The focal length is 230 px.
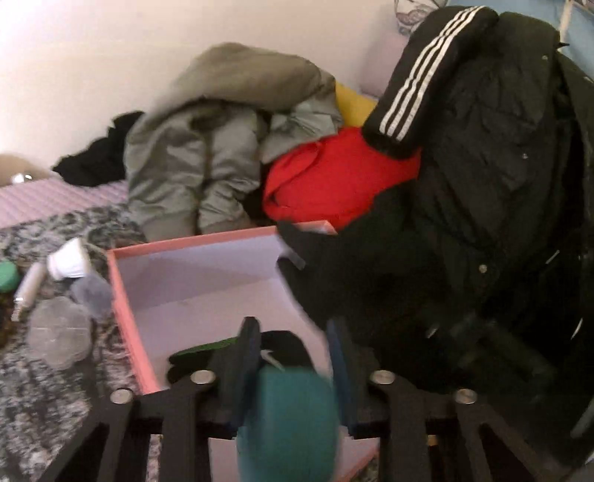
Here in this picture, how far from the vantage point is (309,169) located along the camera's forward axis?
0.449 metres

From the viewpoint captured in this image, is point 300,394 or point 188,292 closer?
point 300,394

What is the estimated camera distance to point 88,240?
1.101ft

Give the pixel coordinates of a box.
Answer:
[126, 318]

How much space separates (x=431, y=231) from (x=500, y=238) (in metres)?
0.123

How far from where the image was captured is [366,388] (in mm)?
73

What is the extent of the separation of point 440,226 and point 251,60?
447mm

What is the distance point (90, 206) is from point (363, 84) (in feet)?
2.817

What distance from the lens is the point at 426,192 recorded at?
0.367 metres

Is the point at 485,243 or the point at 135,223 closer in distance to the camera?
the point at 485,243

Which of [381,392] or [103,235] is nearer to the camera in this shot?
[381,392]

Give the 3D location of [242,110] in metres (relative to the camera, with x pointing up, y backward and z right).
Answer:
(0.235, -0.380, -0.085)

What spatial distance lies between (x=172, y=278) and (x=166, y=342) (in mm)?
87

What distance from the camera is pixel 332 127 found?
1.485ft

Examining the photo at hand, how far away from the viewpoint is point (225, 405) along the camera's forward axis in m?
0.066

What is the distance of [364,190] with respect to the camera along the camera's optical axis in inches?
17.67

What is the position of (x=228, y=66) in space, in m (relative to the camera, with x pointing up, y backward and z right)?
(0.315, -0.345, -0.110)

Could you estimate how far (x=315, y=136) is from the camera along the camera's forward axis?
443 mm
